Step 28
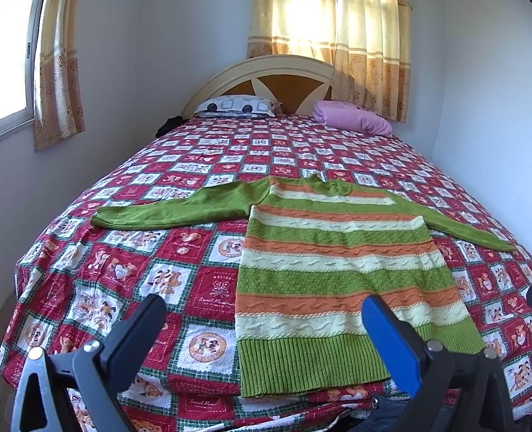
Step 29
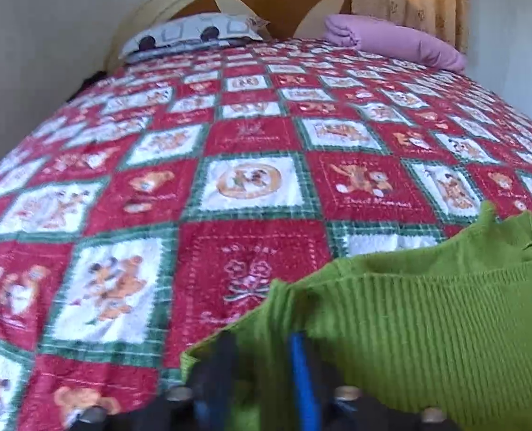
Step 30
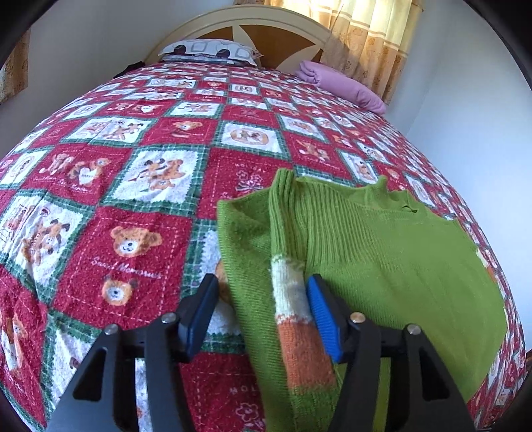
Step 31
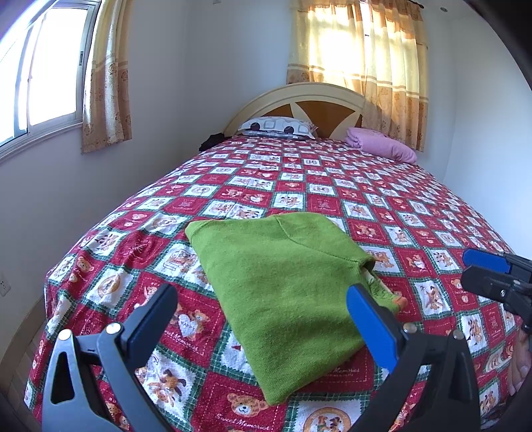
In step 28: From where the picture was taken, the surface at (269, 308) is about 306 mm away.
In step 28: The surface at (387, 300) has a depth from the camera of 315 mm.
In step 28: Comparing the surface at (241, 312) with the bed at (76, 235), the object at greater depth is the bed at (76, 235).
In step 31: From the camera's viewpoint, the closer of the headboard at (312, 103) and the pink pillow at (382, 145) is the pink pillow.
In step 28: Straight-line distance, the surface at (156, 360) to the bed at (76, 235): 356 mm.
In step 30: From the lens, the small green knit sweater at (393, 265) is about 141 mm away.
